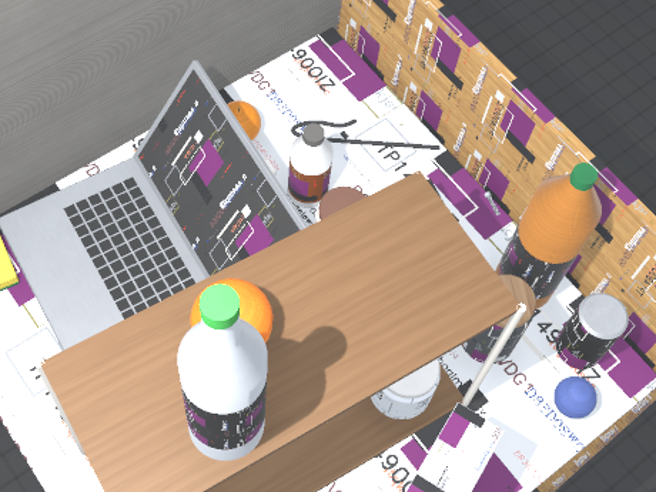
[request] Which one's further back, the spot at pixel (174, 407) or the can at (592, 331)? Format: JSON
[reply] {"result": "can at (592, 331)"}
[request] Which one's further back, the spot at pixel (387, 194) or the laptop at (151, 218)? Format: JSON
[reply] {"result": "laptop at (151, 218)"}
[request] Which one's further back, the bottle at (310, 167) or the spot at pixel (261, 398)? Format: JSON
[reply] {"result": "bottle at (310, 167)"}
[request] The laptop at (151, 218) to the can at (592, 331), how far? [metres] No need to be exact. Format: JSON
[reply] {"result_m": 0.6}
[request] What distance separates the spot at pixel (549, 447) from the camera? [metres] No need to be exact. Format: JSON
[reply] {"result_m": 1.4}
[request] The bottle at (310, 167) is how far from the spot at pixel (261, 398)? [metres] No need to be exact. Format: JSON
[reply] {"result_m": 0.6}
